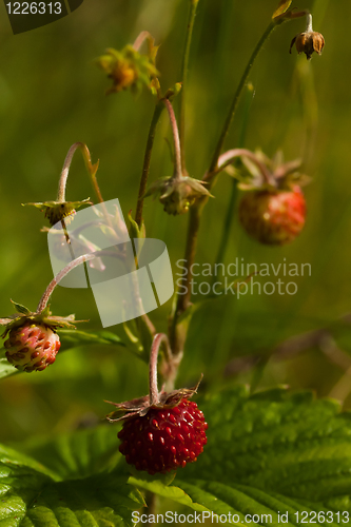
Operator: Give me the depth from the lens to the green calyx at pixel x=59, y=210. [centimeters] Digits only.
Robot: 9.7
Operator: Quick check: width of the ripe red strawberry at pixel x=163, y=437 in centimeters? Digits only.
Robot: 1.2
